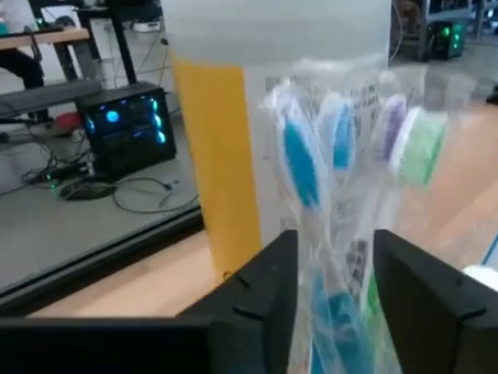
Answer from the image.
measured fingertip distance to the upright toothbrush near 332,309 = 1.4 in
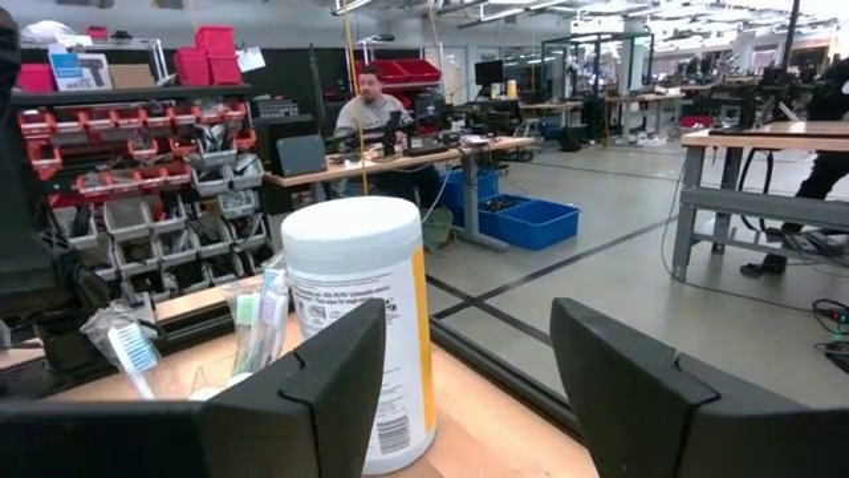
measured fingertip distance to the cylinder near 401,340 = 8.6 in
